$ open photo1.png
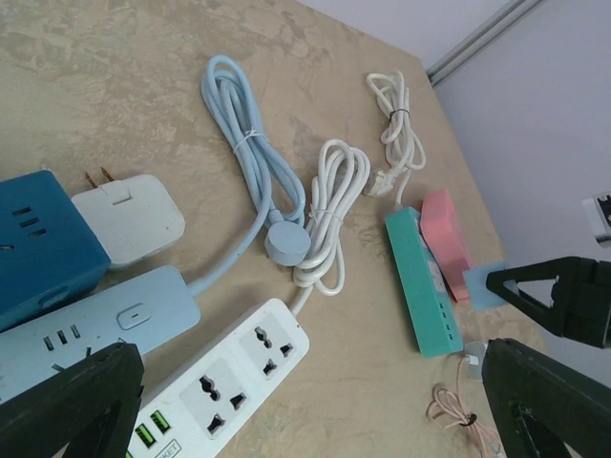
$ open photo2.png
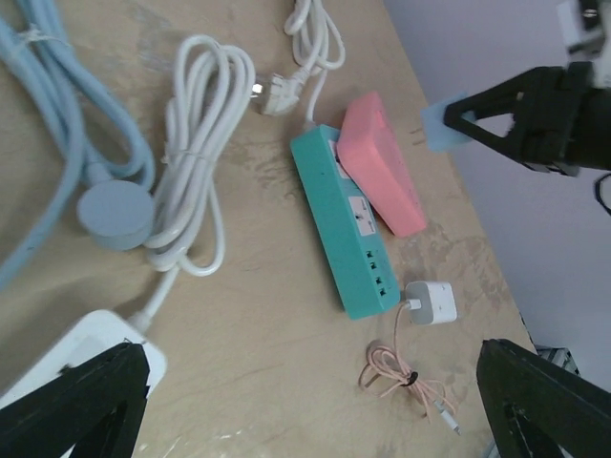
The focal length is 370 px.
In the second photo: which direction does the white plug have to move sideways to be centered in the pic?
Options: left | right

left

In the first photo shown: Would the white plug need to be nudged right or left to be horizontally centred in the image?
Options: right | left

right

